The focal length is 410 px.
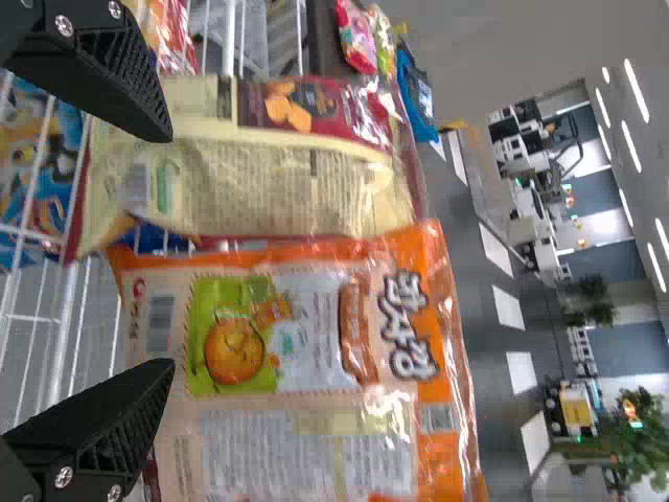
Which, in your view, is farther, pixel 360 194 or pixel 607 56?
pixel 607 56

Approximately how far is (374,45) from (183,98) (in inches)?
43.44

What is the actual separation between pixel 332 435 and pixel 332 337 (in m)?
0.049

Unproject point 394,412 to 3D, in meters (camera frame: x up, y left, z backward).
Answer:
(-0.082, -0.028, -0.206)

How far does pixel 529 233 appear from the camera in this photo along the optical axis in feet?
22.065

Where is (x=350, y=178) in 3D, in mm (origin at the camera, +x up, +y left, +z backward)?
(48, -8, -283)

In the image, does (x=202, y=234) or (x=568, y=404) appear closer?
(x=202, y=234)

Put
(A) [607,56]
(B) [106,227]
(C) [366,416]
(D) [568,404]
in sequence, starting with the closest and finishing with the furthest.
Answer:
(C) [366,416] → (B) [106,227] → (A) [607,56] → (D) [568,404]

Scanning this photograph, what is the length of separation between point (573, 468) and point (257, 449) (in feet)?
24.877

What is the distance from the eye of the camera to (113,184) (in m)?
0.251

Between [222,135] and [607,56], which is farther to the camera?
[607,56]

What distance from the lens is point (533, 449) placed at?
516.1 cm

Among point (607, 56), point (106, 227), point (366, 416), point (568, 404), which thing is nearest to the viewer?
point (366, 416)

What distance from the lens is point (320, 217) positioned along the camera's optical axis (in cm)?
27.7

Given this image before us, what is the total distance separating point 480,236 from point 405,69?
4.513m

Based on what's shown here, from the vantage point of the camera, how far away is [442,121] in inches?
87.86

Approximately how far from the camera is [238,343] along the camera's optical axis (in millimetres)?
220

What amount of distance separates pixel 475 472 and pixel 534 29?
193.7 cm

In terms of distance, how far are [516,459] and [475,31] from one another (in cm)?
446.8

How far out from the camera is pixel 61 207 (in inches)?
13.61

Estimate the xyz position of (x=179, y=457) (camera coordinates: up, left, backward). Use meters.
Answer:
(-0.113, 0.086, -0.221)

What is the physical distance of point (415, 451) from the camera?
8.00 inches

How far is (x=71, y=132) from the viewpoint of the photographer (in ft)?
1.185
